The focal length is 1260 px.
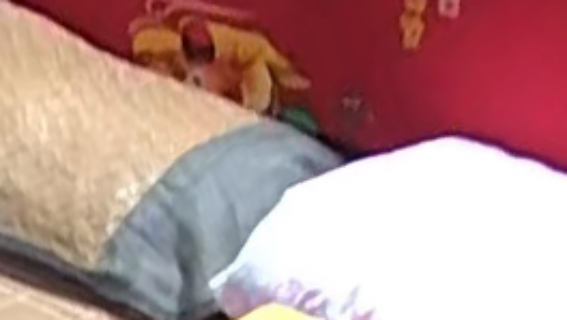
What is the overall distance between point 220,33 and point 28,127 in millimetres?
287

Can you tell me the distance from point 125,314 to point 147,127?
243 mm

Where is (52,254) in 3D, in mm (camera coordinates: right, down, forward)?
(-208, 85, 1121)

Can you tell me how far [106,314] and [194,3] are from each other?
471 millimetres

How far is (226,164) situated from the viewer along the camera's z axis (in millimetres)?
1175

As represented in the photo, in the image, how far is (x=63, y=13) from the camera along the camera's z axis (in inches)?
59.07

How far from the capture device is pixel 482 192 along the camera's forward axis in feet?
3.75

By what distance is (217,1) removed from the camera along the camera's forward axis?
1.41 metres

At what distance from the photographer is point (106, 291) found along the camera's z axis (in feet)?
3.59

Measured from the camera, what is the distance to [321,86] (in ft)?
4.45

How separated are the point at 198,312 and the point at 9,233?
19.3cm

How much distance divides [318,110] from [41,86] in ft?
0.98

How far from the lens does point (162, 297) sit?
3.554 feet

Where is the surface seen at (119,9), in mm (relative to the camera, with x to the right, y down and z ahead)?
(-192, -176, 1472)

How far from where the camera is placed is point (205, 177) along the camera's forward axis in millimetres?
1156

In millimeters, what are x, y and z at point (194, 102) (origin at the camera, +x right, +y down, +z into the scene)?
(-95, -62, 1349)

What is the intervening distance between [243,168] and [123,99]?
20.0 cm

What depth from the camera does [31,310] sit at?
106.5cm
